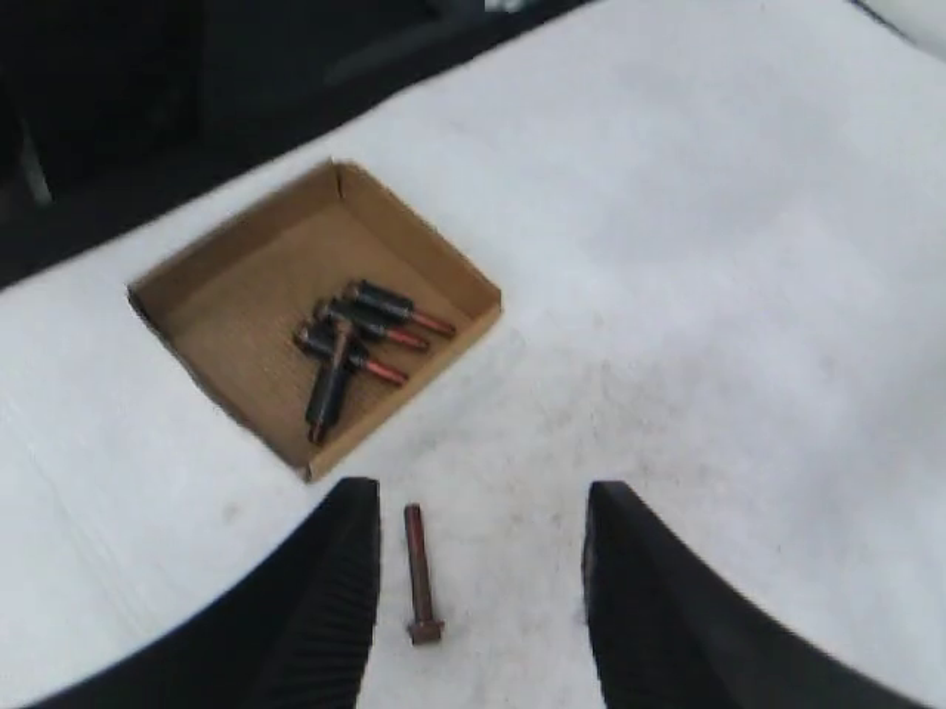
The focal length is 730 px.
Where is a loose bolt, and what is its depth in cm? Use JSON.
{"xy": [417, 573], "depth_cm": 38.7}
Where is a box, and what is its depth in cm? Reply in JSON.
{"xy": [246, 303], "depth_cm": 45.1}
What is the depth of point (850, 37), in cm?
67.1
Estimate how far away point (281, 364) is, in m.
0.436
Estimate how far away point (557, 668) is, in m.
0.386
